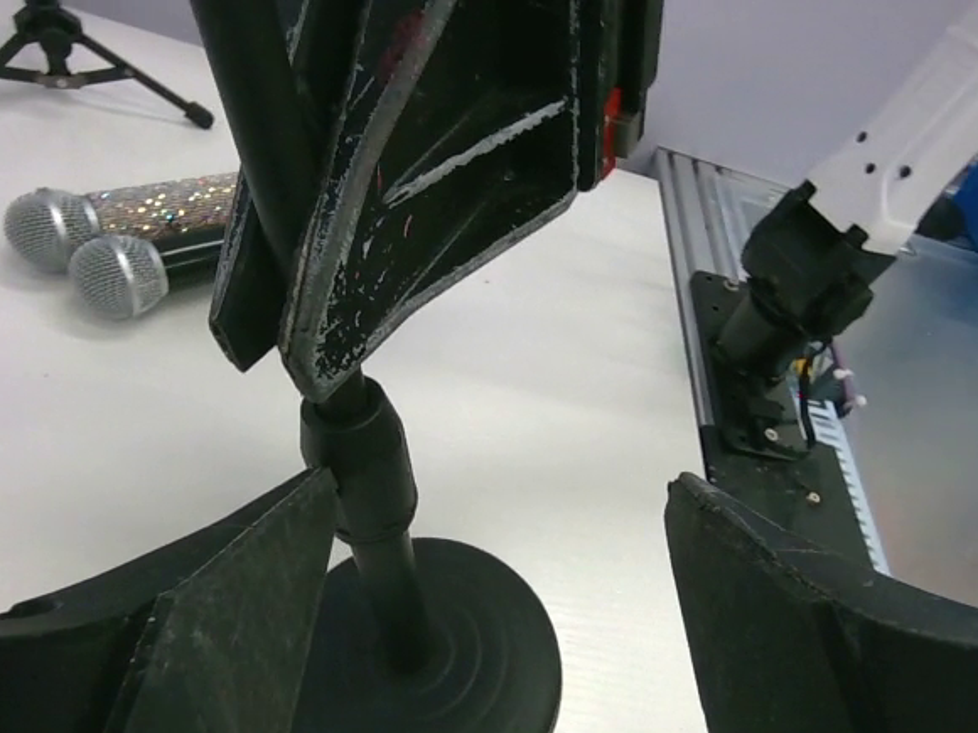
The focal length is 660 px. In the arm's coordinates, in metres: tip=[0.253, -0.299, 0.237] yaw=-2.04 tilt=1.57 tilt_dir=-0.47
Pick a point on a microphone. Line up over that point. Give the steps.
Microphone: at (49, 223)
Spot straight below the gripper: (396, 731)
Error right in the picture ≈ -0.241 m
Error up in the picture ≈ 0.250 m
Picture right, in the arm's axes = (cos(yaw), sin(yaw)) = (cos(-2.04), sin(-2.04)) = (-0.452, -0.892)
Picture up, in the arm's axes = (-sin(yaw), cos(yaw)) = (0.892, -0.452)
Move = error right × picture right + error up × picture up = -0.241 × (-0.452, -0.892) + 0.250 × (0.892, -0.452) = (0.332, 0.102) m
New position = tip + move = (0.253, -0.299) + (0.332, 0.102) = (0.585, -0.197) m
Distance to move = √(0.332² + 0.102²) = 0.347 m
Already lined up (within 0.02 m)? 0.347 ≥ 0.02, so no
